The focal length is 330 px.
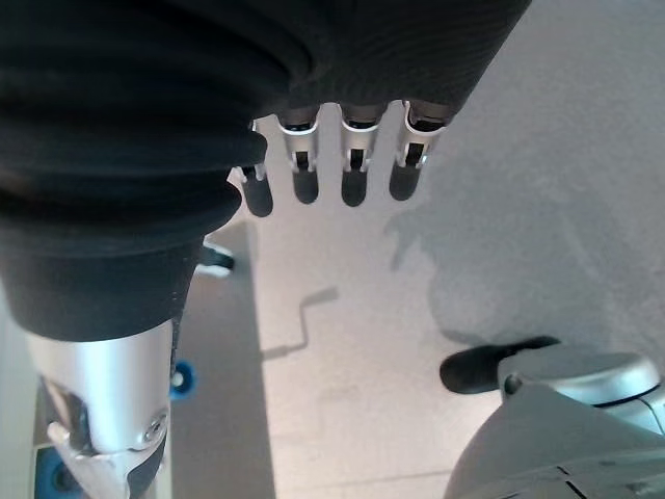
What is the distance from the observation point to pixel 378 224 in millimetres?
633

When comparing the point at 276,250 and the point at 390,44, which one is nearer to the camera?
the point at 390,44

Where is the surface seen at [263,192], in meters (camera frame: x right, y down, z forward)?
(-0.032, -0.043, 0.194)

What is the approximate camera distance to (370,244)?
0.637 metres

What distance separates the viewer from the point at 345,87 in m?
0.088

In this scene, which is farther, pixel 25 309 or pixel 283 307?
pixel 283 307

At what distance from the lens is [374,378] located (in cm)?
61.9

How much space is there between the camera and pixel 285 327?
707mm

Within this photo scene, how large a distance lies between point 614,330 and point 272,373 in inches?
23.69

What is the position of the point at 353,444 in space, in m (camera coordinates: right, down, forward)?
(0.070, 0.339, 0.624)

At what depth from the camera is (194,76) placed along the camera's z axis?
0.199 ft

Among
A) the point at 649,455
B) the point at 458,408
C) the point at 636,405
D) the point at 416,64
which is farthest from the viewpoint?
the point at 458,408

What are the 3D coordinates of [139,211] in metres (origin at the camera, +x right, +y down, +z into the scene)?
(-0.035, -0.011, 0.065)

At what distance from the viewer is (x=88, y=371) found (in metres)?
0.083

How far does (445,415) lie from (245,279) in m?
0.490

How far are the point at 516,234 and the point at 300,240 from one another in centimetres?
39.7

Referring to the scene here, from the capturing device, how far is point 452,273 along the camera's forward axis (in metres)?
0.576

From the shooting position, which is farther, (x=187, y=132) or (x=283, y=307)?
(x=283, y=307)

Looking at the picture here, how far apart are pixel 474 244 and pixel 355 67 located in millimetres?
551

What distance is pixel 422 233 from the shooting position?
599mm

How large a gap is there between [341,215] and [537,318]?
1.251 feet

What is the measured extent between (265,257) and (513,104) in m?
0.548

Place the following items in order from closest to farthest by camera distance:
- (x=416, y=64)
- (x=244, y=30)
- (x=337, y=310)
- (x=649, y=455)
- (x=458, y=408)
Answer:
1. (x=244, y=30)
2. (x=416, y=64)
3. (x=649, y=455)
4. (x=458, y=408)
5. (x=337, y=310)
